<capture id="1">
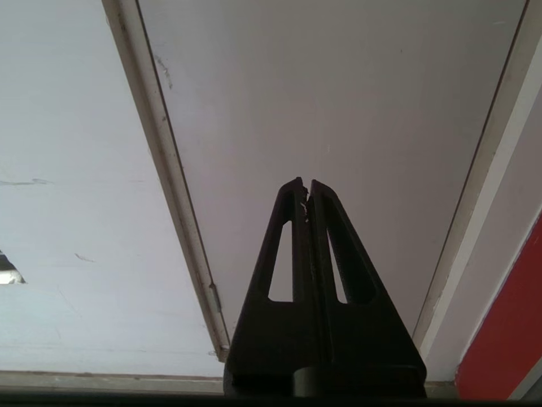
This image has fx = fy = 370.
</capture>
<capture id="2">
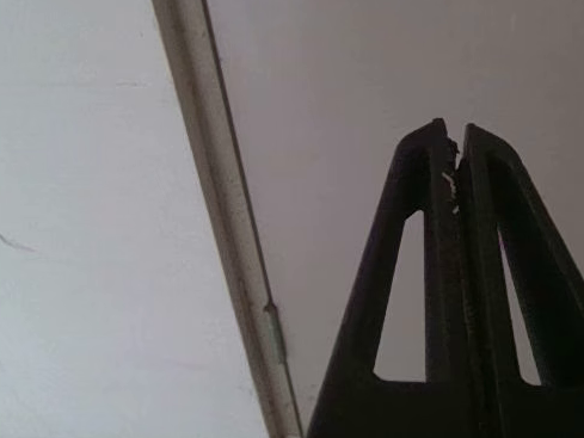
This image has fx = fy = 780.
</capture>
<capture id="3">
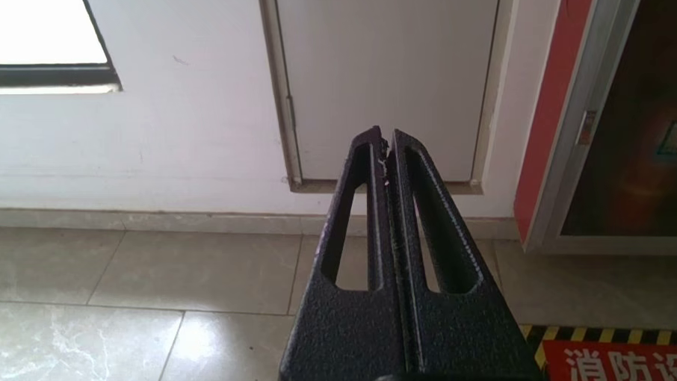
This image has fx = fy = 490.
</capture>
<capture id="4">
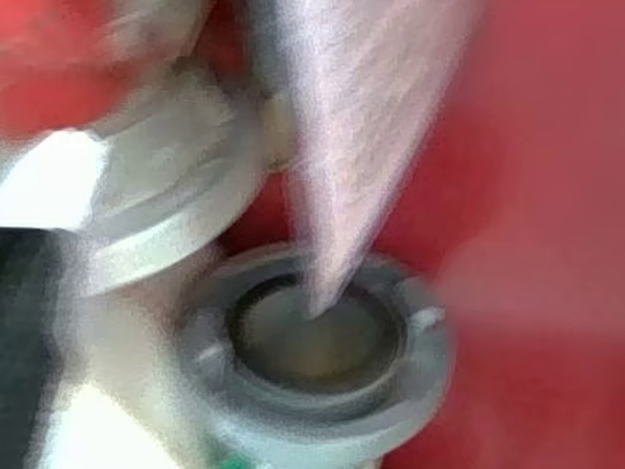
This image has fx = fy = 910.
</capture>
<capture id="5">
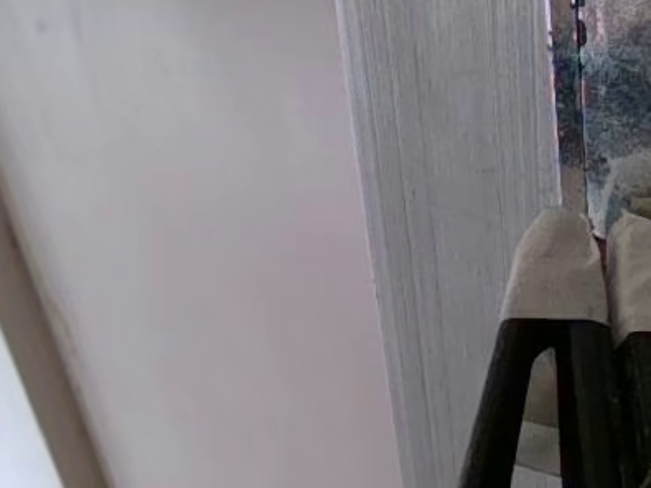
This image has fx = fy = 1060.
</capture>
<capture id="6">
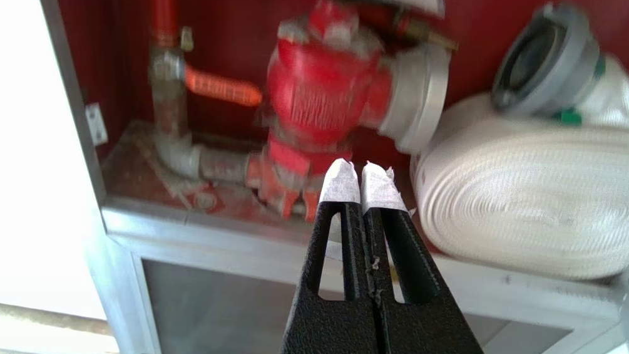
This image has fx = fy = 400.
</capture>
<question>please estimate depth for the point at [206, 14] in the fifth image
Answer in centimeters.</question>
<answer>The distance between the camera and the point at [206, 14] in the fifth image comes out to 52.4 centimeters.</answer>
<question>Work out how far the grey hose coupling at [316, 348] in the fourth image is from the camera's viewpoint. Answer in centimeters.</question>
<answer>In camera coordinates, the grey hose coupling at [316, 348] in the fourth image has a depth of 35.8 centimeters.</answer>
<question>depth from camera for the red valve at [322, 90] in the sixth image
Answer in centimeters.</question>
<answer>The red valve at [322, 90] in the sixth image lies at roughly 35.6 centimeters from the camera.</answer>
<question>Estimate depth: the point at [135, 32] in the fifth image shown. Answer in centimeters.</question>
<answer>Looking through the camera, the point at [135, 32] in the fifth image shown is about 57.8 centimeters away.</answer>
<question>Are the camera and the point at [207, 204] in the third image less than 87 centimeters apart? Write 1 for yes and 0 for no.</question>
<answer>0</answer>
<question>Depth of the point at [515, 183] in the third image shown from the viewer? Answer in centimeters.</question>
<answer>In camera coordinates, the point at [515, 183] in the third image shown has a depth of 138.4 centimeters.</answer>
